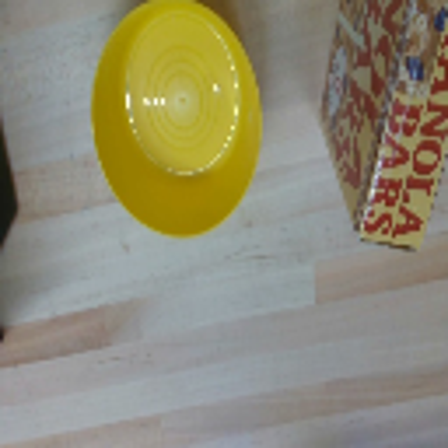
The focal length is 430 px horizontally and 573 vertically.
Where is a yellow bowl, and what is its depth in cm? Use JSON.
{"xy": [176, 106], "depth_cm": 35.3}
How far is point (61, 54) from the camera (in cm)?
33.8
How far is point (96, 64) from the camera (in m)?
0.342
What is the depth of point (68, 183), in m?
0.371
